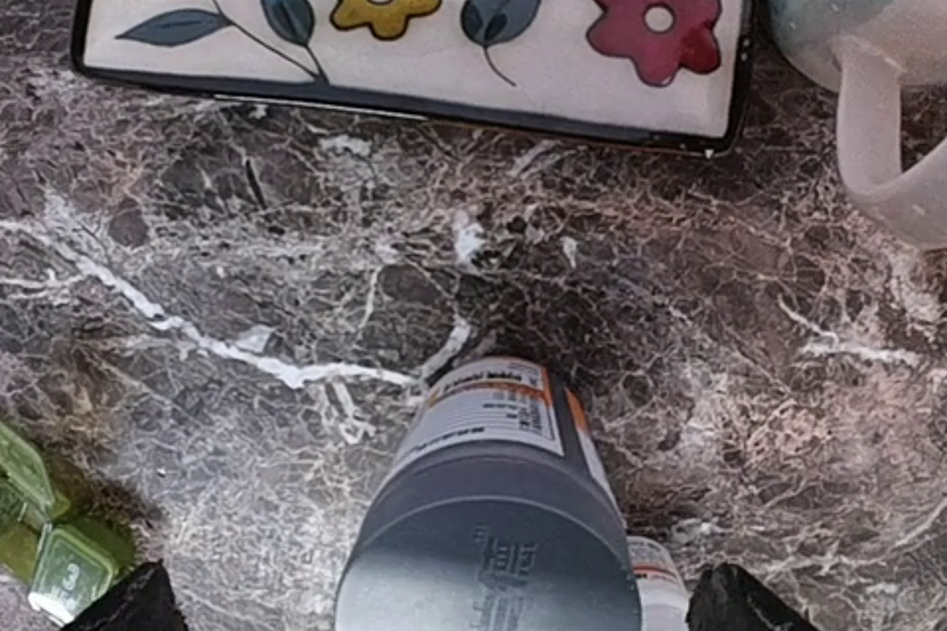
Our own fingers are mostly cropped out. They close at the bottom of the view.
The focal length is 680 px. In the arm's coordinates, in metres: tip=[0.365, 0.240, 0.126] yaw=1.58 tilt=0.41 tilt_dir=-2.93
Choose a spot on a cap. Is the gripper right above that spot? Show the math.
Cap: pixel (486, 612)
Spot straight below the gripper: (444, 594)
Error right in the image ≈ 0.007 m
Error up in the image ≈ -0.003 m
Image right, in the arm's axes = (cos(yaw), sin(yaw)) = (cos(1.58), sin(1.58)) = (-0.009, 1.000)
Image up, in the arm's axes = (-sin(yaw), cos(yaw)) = (-1.000, -0.009)
Move = error right × image right + error up × image up = 0.007 × (-0.009, 1.000) + (-0.003) × (-1.000, -0.009) = (0.003, 0.007) m
Goal = tip + move = (0.365, 0.240) + (0.003, 0.007) = (0.368, 0.247) m
Distance to move = √(0.003² + 0.007²) = 0.008 m
Lined up (within 0.02 m)? 0.008 < 0.02, so yes
